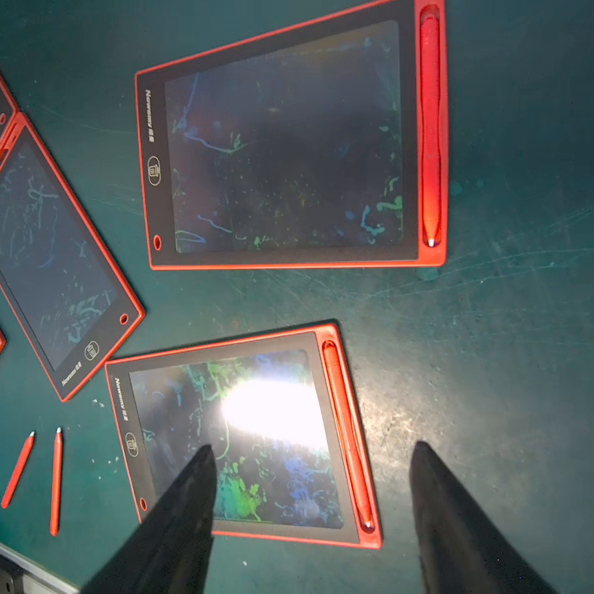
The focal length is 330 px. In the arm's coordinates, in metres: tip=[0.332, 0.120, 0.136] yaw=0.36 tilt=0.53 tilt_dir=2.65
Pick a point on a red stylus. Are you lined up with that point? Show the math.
Red stylus: at (59, 444)
Where the gripper would land: (385, 354)
Offset right in the image ≈ -0.321 m
Offset up in the image ≈ -0.122 m
Image right, in the arm's axes = (cos(yaw), sin(yaw)) = (cos(0.36), sin(0.36)) = (0.936, 0.352)
Image up, in the arm's axes = (-sin(yaw), cos(yaw)) = (-0.352, 0.936)
Move = offset right * image right + offset up * image up = -0.321 * (0.936, 0.352) + (-0.122) * (-0.352, 0.936) = (-0.258, -0.227) m
Goal = tip + move = (0.332, 0.120) + (-0.258, -0.227) = (0.074, -0.107) m
Length of the move = sqrt((-0.258)^2 + (-0.227)^2) = 0.344 m
Lined up (within 0.02 m)? 0.344 >= 0.02, so no
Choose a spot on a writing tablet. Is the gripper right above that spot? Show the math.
Writing tablet: at (257, 397)
Where the gripper would land: (385, 354)
Offset right in the image ≈ -0.092 m
Offset up in the image ≈ -0.040 m
Image right, in the arm's axes = (cos(yaw), sin(yaw)) = (cos(0.36), sin(0.36)) = (0.936, 0.352)
Image up, in the arm's axes = (-sin(yaw), cos(yaw)) = (-0.352, 0.936)
Move = offset right * image right + offset up * image up = -0.092 * (0.936, 0.352) + (-0.040) * (-0.352, 0.936) = (-0.072, -0.070) m
Goal = tip + move = (0.332, 0.120) + (-0.072, -0.070) = (0.260, 0.050) m
Length of the move = sqrt((-0.072)^2 + (-0.070)^2) = 0.100 m
Lined up (within 0.02 m)? 0.100 >= 0.02, so no
